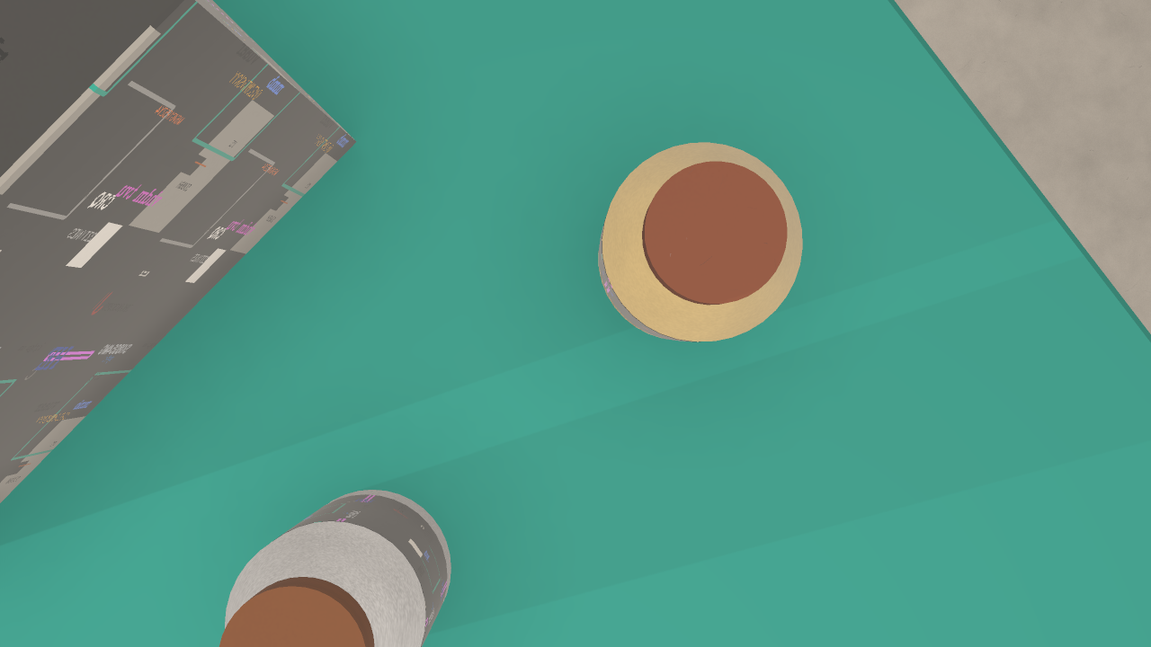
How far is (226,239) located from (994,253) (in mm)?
211

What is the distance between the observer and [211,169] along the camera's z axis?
0.360 meters

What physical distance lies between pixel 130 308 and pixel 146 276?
0.017m

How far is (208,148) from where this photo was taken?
34.4cm

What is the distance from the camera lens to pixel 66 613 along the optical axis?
18.25 inches

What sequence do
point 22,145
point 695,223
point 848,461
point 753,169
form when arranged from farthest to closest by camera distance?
point 848,461
point 753,169
point 695,223
point 22,145

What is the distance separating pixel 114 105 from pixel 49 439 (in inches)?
7.77

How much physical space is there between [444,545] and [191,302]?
9.7 cm

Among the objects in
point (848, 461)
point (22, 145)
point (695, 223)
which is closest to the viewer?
point (22, 145)

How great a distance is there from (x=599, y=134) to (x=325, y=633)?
7.26 inches

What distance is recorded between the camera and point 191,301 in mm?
455

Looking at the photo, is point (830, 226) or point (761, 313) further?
point (830, 226)

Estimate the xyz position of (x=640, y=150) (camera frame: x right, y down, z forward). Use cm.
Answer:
(1.8, -4.9, 46.4)

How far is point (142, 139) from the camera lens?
30.3 cm

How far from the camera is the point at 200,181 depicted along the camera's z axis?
0.361m

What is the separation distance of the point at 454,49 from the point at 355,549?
16.1 cm

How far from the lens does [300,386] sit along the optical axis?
46.4 centimetres

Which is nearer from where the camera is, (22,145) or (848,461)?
(22,145)

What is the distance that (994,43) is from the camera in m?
1.324

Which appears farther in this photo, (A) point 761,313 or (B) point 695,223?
(A) point 761,313

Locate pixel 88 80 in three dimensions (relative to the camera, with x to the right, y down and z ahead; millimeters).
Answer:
(-77, -39, 262)

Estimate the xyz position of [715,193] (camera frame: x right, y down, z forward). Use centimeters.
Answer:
(2.9, -2.7, 34.7)

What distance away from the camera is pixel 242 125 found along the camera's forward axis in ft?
1.152
